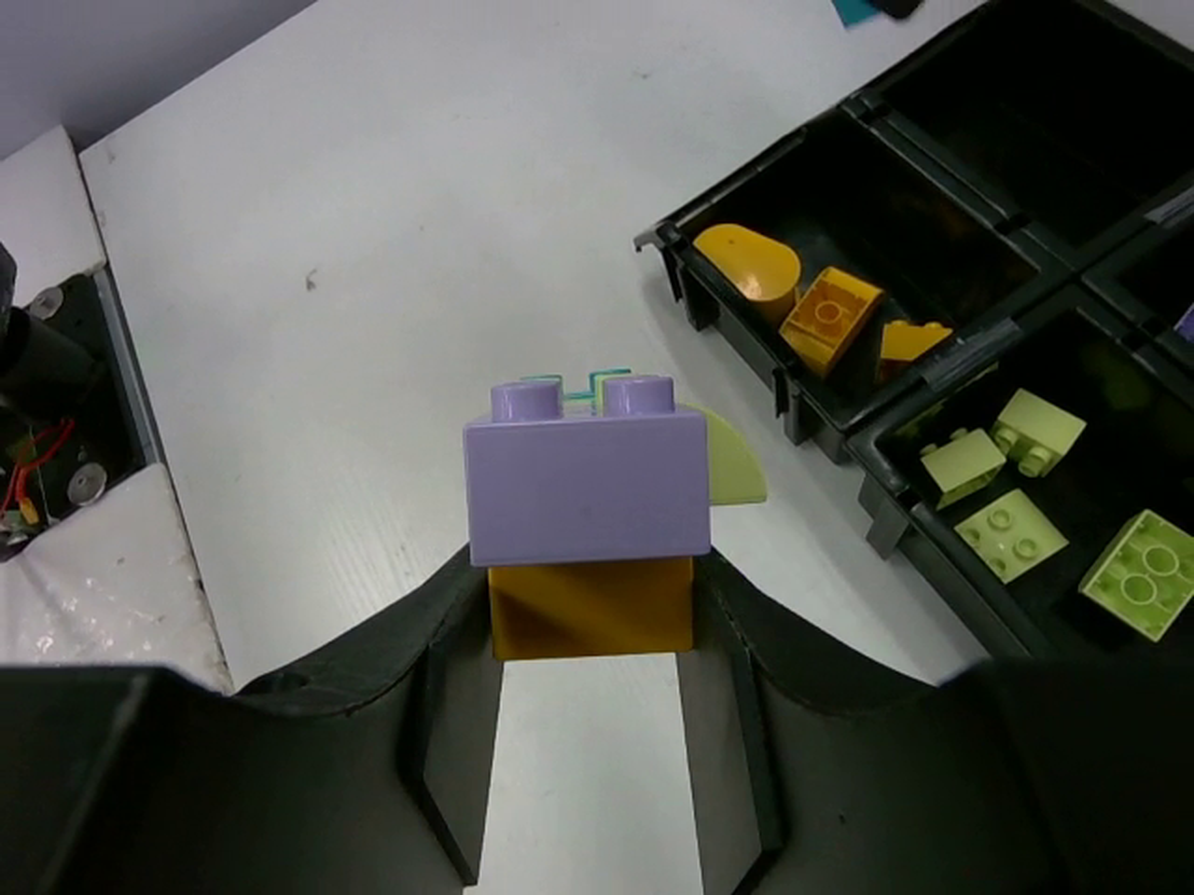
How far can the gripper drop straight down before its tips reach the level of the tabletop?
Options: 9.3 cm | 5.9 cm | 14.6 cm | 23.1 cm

23.1 cm

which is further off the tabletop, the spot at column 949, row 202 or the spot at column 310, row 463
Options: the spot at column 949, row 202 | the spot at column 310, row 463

the spot at column 949, row 202

